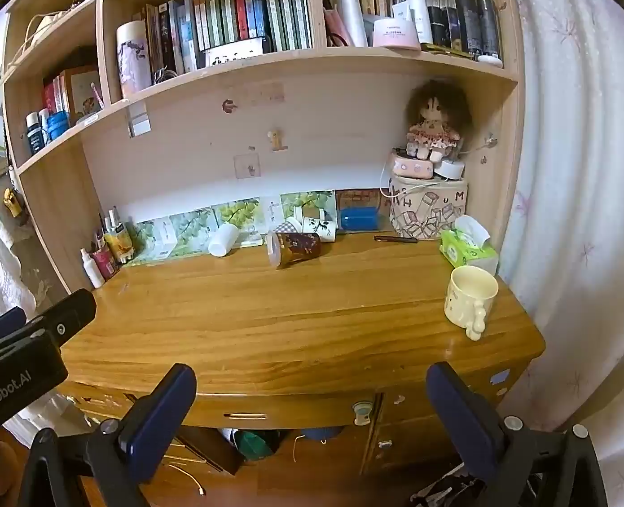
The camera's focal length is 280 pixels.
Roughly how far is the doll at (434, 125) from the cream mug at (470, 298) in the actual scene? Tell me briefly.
The distance is about 448 mm.

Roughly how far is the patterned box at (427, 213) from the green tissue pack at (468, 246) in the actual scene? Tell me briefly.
The distance is about 159 mm.

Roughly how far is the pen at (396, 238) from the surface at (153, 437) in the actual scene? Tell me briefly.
The distance is about 711 mm.

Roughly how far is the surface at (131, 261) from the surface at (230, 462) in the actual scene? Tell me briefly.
The distance is about 808 mm.

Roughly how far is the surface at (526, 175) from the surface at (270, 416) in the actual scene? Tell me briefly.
The distance is about 696 mm.

